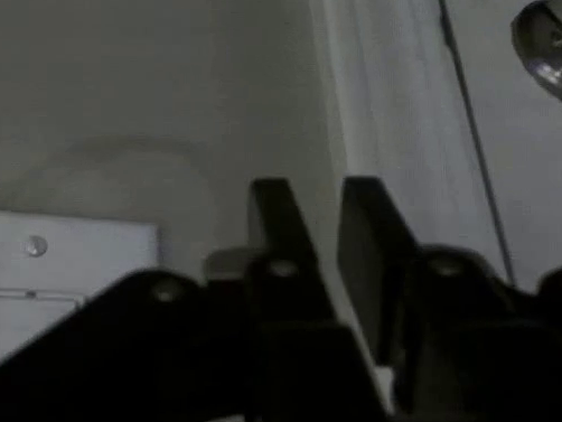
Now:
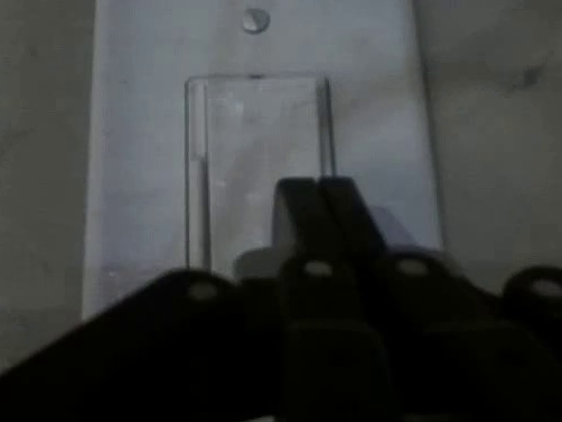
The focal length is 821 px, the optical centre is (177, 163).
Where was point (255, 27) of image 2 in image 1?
[35, 251]
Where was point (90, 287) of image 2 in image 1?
out of view
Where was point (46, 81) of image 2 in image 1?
out of view
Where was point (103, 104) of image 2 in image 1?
out of view
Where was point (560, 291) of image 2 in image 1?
on the gripper
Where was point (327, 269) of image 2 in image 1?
on the gripper
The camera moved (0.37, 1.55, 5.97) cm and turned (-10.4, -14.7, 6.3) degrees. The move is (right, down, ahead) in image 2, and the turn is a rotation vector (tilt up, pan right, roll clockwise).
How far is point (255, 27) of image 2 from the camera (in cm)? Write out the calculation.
Same point in image 1: (35, 251)
Lens distortion: small
With the camera's turn undone = (35, 251) rotated by (10.4, 14.7, -6.3) degrees = (250, 104)
Parallax in y = 104 − 27 = 77 px
Pixels from centre = 104 − 163 = -59 px
Depth = (focal length × move down − pixels from centre × move ahead) / parallax = (821 × 1.55 − (-59) × 5.97) / 77 = (1272.55 − (-352.23)) / 77 = 1624.78 / 77 = 21.1 cm
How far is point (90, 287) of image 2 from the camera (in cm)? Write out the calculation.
Same point in image 1: out of view, so can't triangulate
Depth ≈ 18.4 cm
